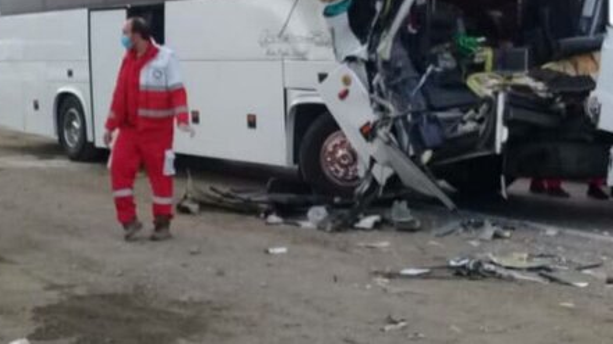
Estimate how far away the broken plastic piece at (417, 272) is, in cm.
759.4
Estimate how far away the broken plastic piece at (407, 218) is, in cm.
973.4
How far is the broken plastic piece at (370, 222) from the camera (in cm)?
967.2
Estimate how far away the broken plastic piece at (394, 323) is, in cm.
620.3
